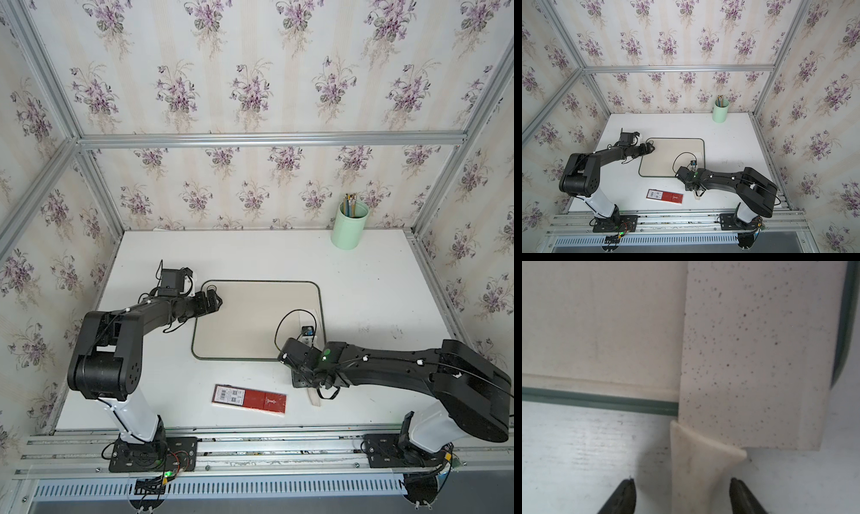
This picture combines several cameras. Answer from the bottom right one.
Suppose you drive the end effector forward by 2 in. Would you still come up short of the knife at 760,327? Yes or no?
No

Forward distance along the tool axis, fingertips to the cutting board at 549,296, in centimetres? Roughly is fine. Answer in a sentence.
The fingertips would draw even with the cutting board at 549,296 after a forward move of 3 cm.

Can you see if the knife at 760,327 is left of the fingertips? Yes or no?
No

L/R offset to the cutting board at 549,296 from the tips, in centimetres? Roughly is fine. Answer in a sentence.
I need to move sideways to line up with the cutting board at 549,296, and the move is 6 cm to the left.

